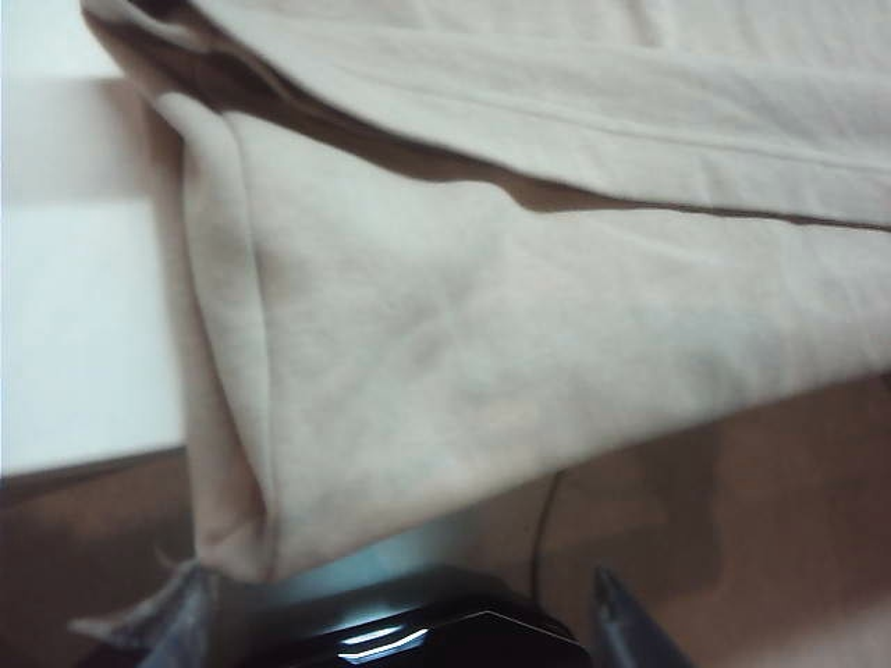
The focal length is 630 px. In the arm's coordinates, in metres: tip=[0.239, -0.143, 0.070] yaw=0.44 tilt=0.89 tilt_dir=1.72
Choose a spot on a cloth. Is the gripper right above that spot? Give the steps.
Cloth: pixel (508, 242)
Spot straight below the gripper: (346, 578)
Gap right in the picture ≈ 0.036 m
Gap up in the picture ≈ 0.083 m
Picture right, in the arm's axes = (cos(yaw), sin(yaw)) = (cos(0.44), sin(0.44)) = (0.905, 0.426)
Picture up, in the arm's axes = (-sin(yaw), cos(yaw)) = (-0.426, 0.905)
Move = gap right × picture right + gap up × picture up = 0.036 × (0.905, 0.426) + 0.083 × (-0.426, 0.905) = (-0.003, 0.090) m
Goal = tip + move = (0.239, -0.143) + (-0.003, 0.090) = (0.236, -0.053) m
Distance to move = √((-0.003)² + 0.090²) = 0.090 m
Lined up (within 0.02 m)? 0.090 ≥ 0.02, so no
